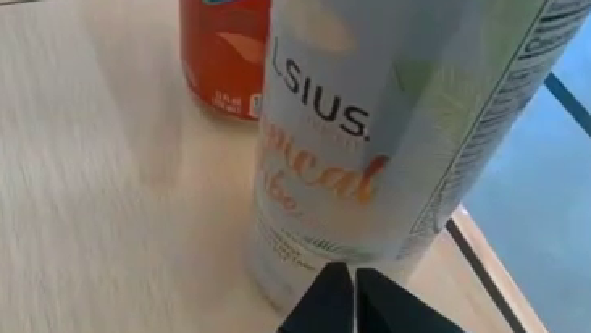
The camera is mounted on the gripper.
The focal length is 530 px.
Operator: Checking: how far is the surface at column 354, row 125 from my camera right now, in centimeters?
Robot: about 10.9 centimeters
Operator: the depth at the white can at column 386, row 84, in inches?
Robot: about 3.9 inches
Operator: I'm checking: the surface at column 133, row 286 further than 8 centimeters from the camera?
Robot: yes
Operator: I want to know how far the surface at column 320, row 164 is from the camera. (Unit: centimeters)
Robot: about 12.1 centimeters
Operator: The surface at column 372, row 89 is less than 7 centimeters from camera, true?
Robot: no
